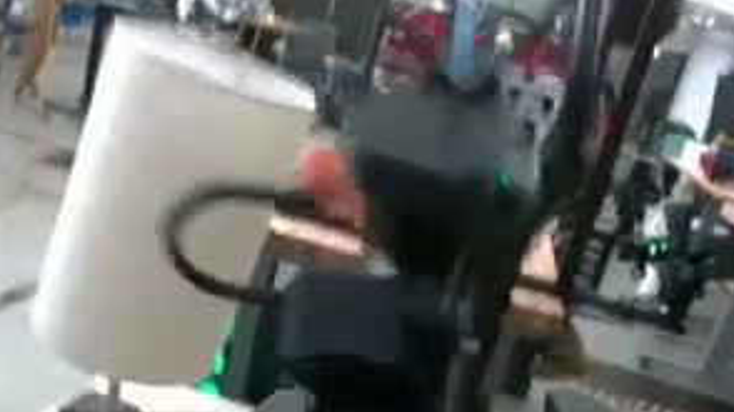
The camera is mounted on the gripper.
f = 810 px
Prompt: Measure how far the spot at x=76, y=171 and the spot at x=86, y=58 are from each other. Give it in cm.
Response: 580.7 centimeters

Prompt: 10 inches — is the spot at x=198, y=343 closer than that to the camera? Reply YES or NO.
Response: NO

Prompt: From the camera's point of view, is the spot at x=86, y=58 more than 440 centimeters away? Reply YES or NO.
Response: YES

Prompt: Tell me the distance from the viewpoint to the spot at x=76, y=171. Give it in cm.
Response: 60.2 centimeters

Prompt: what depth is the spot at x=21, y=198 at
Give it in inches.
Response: 172.0 inches

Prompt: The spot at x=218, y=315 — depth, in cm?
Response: 63.5 centimeters

